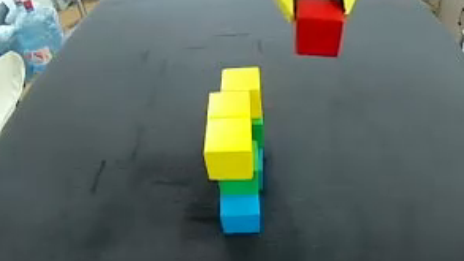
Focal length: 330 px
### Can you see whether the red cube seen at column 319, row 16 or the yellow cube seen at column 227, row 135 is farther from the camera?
the yellow cube

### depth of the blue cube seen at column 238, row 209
251 mm

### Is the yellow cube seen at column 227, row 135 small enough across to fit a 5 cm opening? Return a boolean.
true

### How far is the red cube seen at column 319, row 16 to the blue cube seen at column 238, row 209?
150 mm

